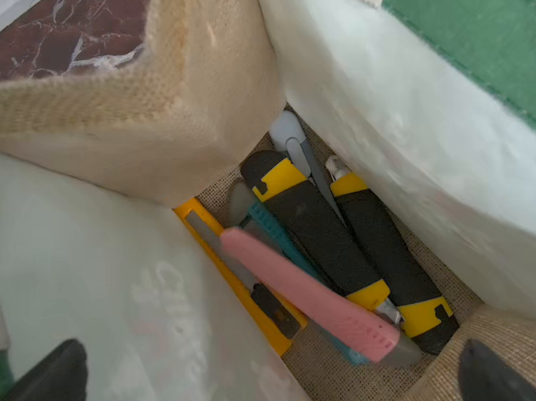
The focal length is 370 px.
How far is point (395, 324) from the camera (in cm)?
26.9
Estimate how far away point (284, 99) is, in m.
0.301
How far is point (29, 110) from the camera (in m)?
0.109
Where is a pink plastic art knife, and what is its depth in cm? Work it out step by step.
Location: (357, 326)
Edges: (221, 239), (413, 363)
Size in the image = √((413 - 221)² + (363 - 239)²) = 229 px
True size ≈ 16.3 cm
Depth = focal length · true size / size in the image = 370 · 16.3 / 229 = 26.3 cm
